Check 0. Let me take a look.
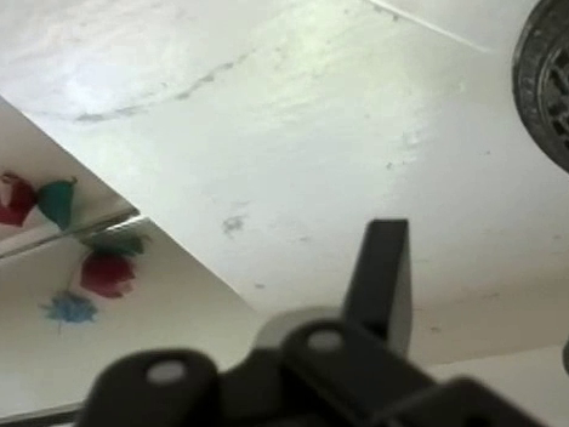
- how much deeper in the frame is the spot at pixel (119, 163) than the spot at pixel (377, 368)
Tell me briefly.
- Close to 23.9 centimeters.
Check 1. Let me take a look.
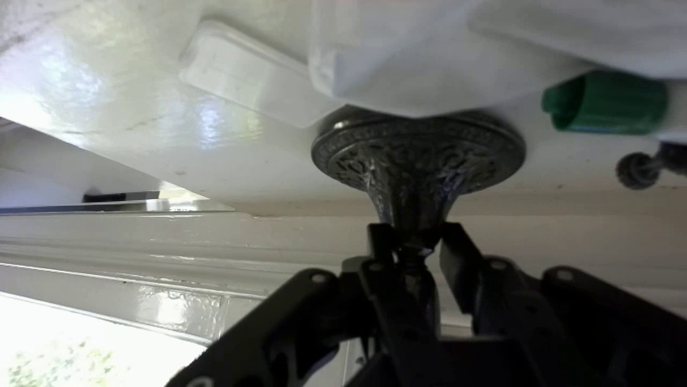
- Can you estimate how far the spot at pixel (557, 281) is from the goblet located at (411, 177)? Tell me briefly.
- I'd say 6.1 centimeters.
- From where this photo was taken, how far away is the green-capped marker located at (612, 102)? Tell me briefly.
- The camera is 10.8 centimeters from the green-capped marker located at (612, 102).
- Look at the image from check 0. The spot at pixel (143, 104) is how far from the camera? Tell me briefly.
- The camera is 32.0 centimeters from the spot at pixel (143, 104).
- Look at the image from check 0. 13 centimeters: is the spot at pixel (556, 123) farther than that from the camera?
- yes
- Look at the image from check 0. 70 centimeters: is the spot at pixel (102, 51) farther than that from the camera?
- no
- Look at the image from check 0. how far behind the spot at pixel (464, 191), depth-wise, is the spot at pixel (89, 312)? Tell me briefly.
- It's 70.8 centimeters deeper.
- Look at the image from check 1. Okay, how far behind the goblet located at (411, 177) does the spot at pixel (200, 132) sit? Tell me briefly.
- My estimate is 4.5 centimeters.
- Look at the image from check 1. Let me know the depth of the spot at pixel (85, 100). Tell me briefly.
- I'd say 18.0 centimeters.
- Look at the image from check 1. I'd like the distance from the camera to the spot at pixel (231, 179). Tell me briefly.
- Looks like 27.2 centimeters.
